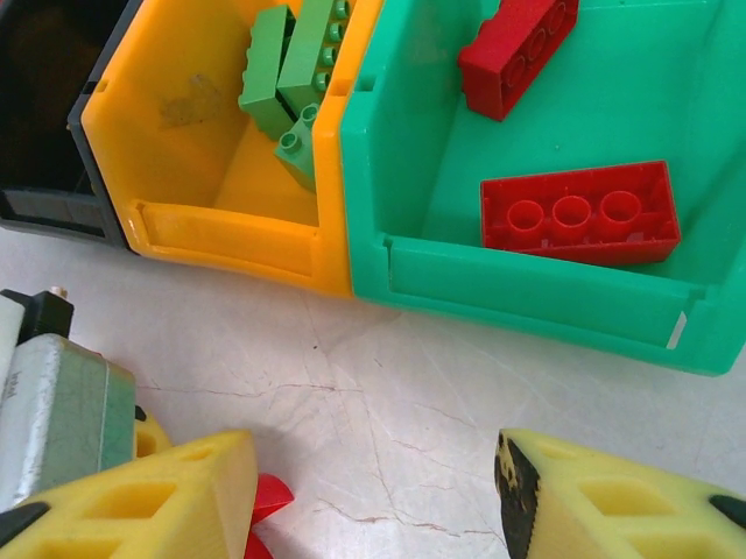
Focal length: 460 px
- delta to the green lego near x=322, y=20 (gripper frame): 2.5cm left / 8.9cm up / 19.7cm forward.
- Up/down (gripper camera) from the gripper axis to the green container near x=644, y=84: Up.
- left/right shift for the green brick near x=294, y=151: 3.6cm left.
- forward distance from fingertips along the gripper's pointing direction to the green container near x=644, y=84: 14.7cm.
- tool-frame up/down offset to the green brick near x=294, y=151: 3.3cm up.
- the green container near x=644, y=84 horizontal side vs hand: Right.
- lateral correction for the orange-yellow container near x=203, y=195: Left.
